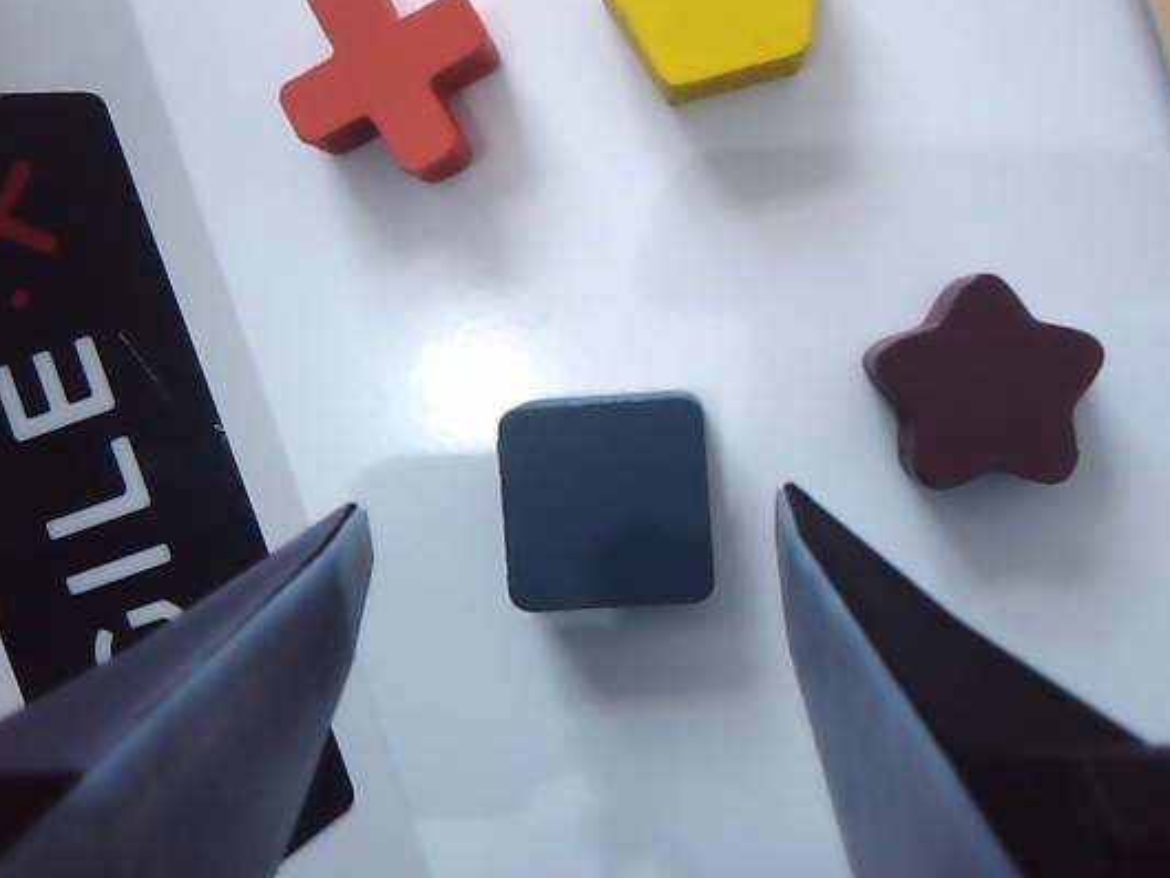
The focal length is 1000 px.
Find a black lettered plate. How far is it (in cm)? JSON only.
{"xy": [43, 434], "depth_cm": 21.7}
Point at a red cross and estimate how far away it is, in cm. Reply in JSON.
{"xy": [392, 67], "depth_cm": 16.0}
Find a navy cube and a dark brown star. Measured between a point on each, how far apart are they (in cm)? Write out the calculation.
Navy cube: at (604, 498), depth ≈ 15.9 cm
Dark brown star: at (987, 381), depth ≈ 15.6 cm
Gap across the image ≈ 6.2 cm
Depth gap = 15.9 − 15.6 = 0.3 cm
Straight-line distance = √(gap across the image² + depth gap²) = √(6.2² + 0.3²) = 6.2 cm
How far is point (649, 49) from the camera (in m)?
0.16
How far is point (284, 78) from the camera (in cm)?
17.3
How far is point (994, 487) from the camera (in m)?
0.17
